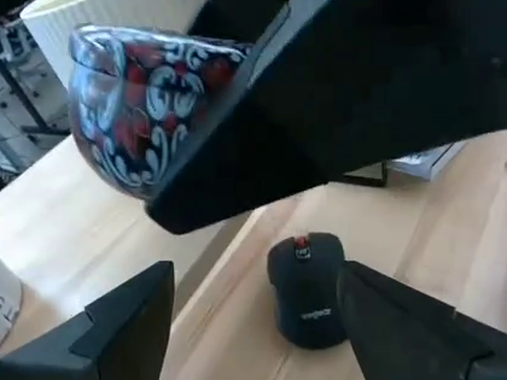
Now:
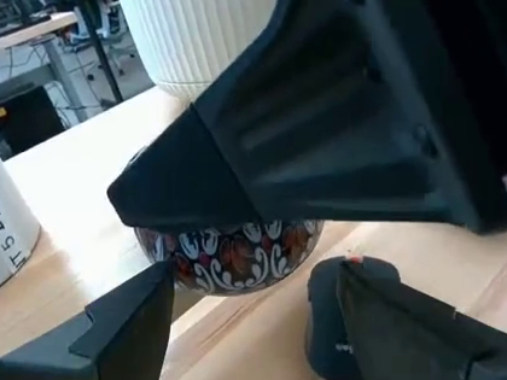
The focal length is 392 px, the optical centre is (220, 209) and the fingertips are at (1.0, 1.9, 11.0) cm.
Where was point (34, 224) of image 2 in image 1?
[16, 281]
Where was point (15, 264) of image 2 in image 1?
[9, 320]
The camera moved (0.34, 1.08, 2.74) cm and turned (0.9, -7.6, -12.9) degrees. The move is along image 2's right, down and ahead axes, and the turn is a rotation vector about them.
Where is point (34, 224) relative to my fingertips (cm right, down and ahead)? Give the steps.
In image 1: (16, 281)
Lens distortion: small
With the camera's turn undone = (16, 281) rotated by (-0.9, 7.6, 12.9) degrees = (67, 244)
Parallax in x = 67 − 34 = 33 px
Pixels from centre = 67 − 220 = -153 px
Depth = (focal length × move right − pixels from centre × move ahead) / parallax = (392 × 0.34 − (-153) × 2.74) / 33 = (133.28 − (-419.22)) / 33 = 552.5 / 33 = 16.7 cm
Right of the camera = (x − centre x) × depth / focal length = (34 − 220) × 16.7 / 392 = -7.9 cm
Down from the camera = (y − centre y) × depth / focal length = (224 − 209) × 16.7 / 392 = 0.6 cm
Offset = (right, down, depth) − fingertips = (-7.9, 0.6, 16.7) − (1.0, 1.9, 11.0) = (-8.9, -1.3, 5.7) cm
If I closed now, would that point be between the fingertips? no
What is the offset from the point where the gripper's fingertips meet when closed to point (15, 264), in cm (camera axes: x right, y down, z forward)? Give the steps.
In image 1: (9, 320)
Lens distortion: small
With the camera's turn undone = (9, 320) rotated by (-0.9, 7.6, 12.9) degrees = (53, 278)
Parallax in x = 53 − 15 = 38 px
Pixels from centre = 53 − 220 = -167 px
Depth = (focal length × move right − pixels from centre × move ahead) / parallax = (392 × 0.34 − (-167) × 2.74) / 38 = (133.28 − (-457.58)) / 38 = 590.86 / 38 = 15.5 cm
Right of the camera = (x − centre x) × depth / focal length = (15 − 220) × 15.5 / 392 = -8.1 cm
Down from the camera = (y − centre y) × depth / focal length = (264 − 209) × 15.5 / 392 = 2.2 cm
Offset = (right, down, depth) − fingertips = (-8.1, 2.2, 15.5) − (1.0, 1.9, 11.0) = (-9.1, 0.3, 4.5) cm
If I closed now, would that point be between the fingertips? no
